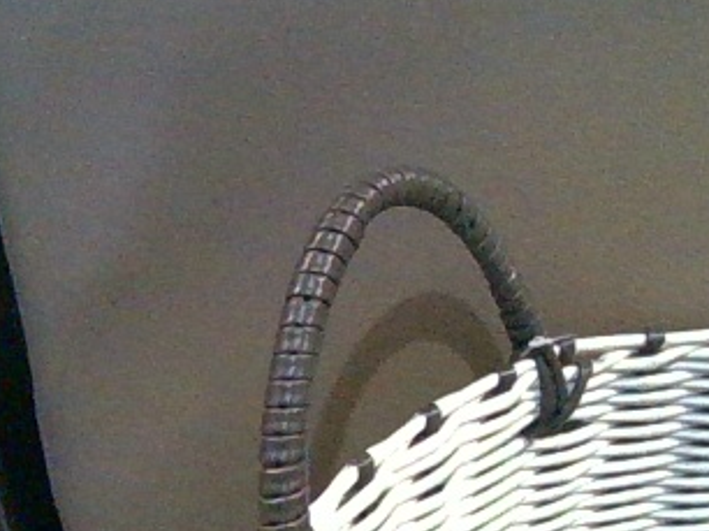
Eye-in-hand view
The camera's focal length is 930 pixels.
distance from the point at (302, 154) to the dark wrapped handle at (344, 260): 9.9 centimetres.
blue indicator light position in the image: Not visible.
